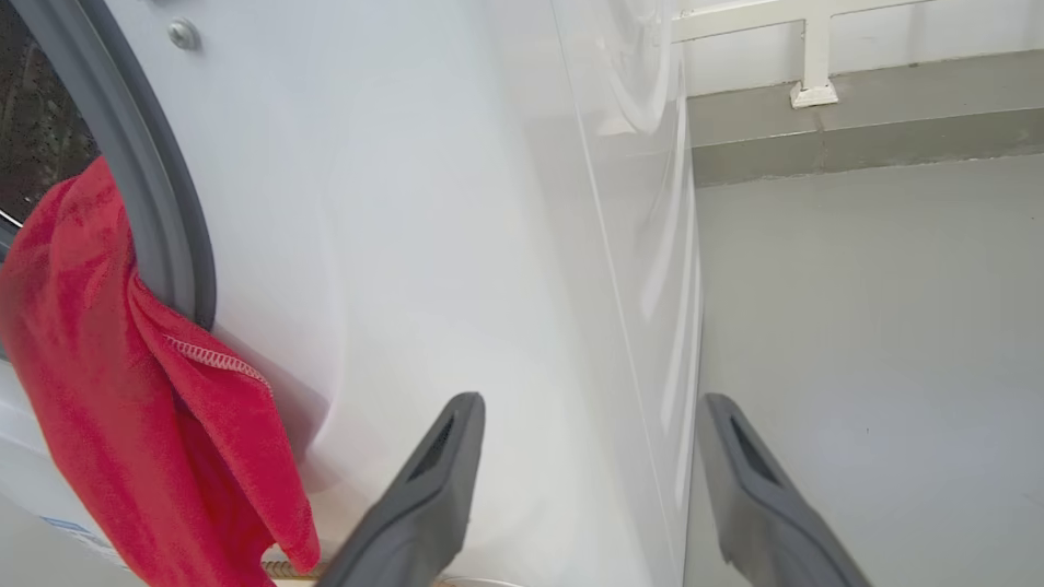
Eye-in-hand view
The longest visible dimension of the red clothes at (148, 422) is 216 mm.
